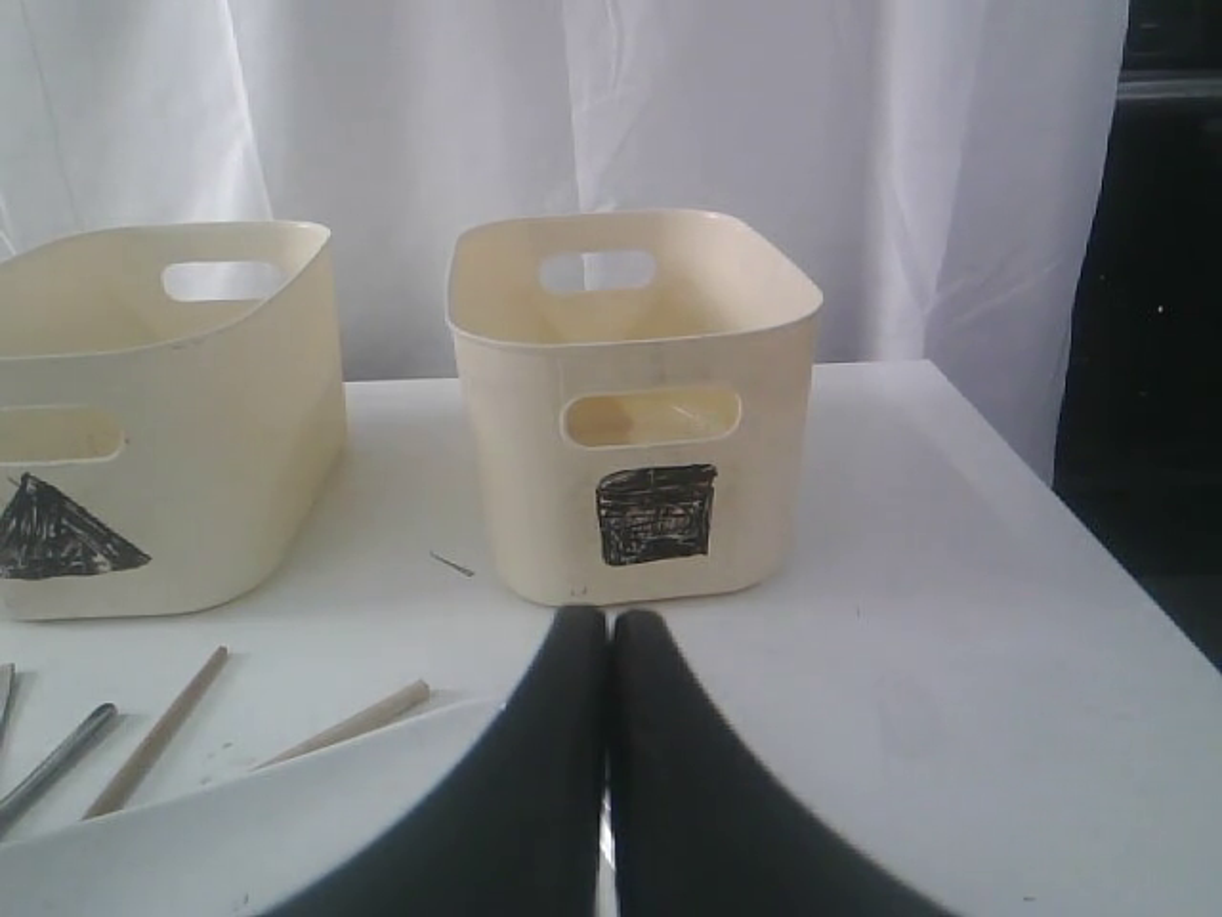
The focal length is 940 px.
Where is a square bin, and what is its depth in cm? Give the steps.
Position in the image: (632, 381)
Endpoints: (470, 417), (807, 397)
Apparent size = sqrt((807 - 470)^2 + (417 - 397)^2) = 338 px
Real size: about 14.8 cm
Depth = focal length * real size / apparent size = 940 * 14.8 / 338 = 41.2 cm
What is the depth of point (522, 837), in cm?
6.8
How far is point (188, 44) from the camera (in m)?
0.69
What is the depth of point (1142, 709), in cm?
38.4
